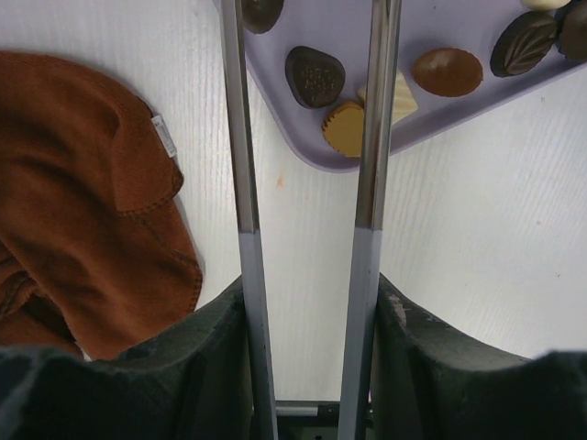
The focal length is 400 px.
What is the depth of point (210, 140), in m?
0.23
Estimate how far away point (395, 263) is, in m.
0.28
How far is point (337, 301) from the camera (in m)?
0.29
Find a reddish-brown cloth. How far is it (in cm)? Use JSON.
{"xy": [60, 261], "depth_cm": 22.8}
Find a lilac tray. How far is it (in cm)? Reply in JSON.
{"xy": [326, 25], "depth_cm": 20.7}
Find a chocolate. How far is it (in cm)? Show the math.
Location: (315, 71)
Opposite edges: (285, 70), (341, 88)
Apparent size = sqrt((341 - 285)**2 + (88 - 70)**2) = 59 px
Real size ~ 3.1 cm
Depth = focal length * real size / apparent size = 400 * 3.1 / 59 = 21.0 cm
